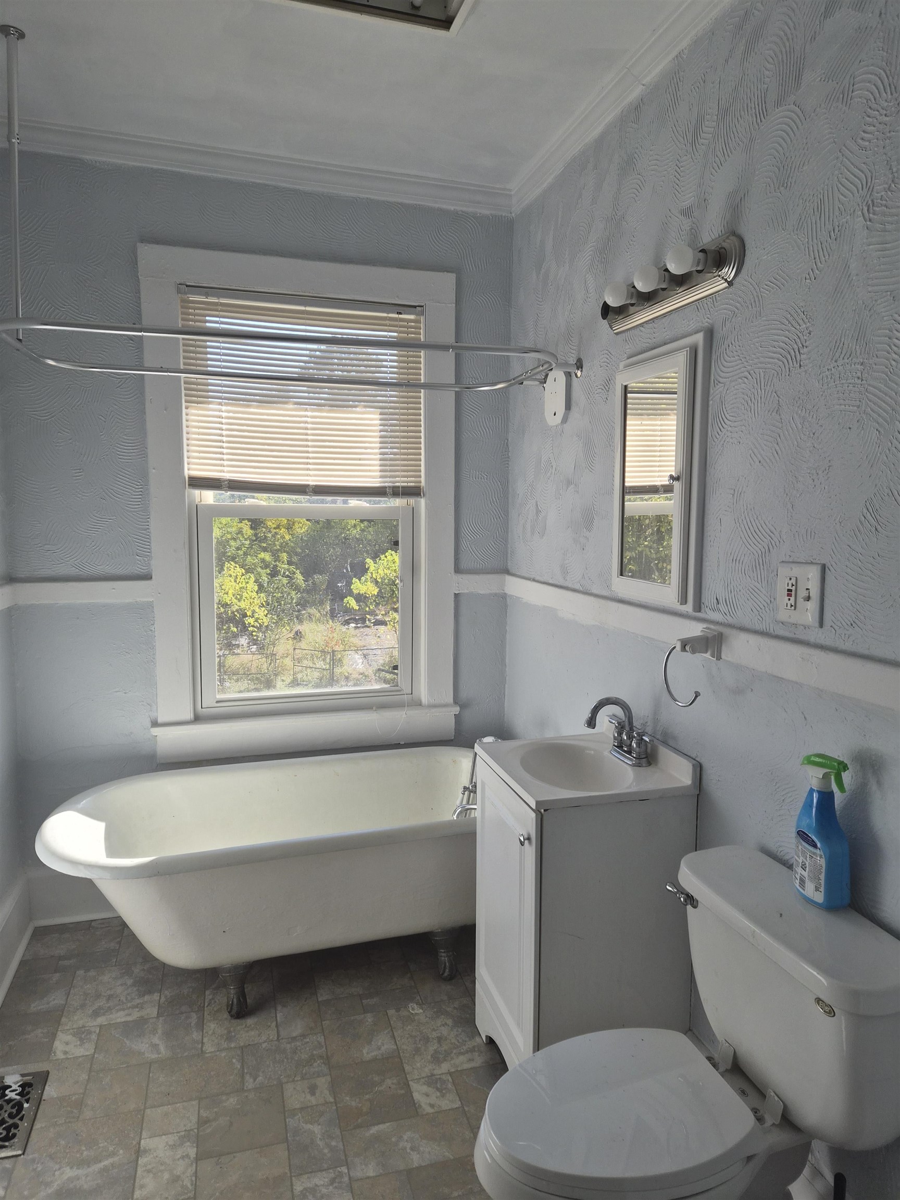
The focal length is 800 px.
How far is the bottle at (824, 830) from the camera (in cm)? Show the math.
Opposite edges: (820, 753), (820, 907)
True span ≈ 28.8 cm
Apparent span = 907 − 753 = 154 px
Depth = focal length × true span ÷ apparent span = 800 × 28.8 ÷ 154 = 149.6 cm
